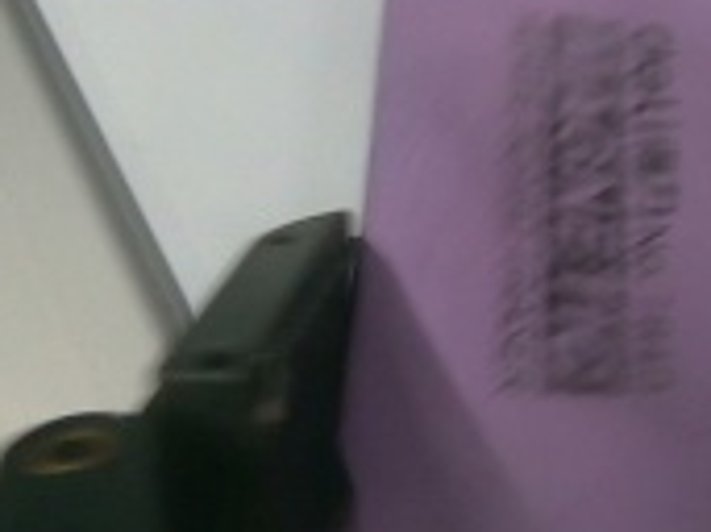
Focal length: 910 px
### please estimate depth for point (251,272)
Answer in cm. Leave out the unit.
8.8

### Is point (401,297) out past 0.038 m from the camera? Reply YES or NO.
YES

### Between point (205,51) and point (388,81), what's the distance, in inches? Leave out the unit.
2.9

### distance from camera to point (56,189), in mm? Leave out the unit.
153

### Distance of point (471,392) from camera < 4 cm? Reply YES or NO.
NO

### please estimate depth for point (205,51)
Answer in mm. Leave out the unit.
161

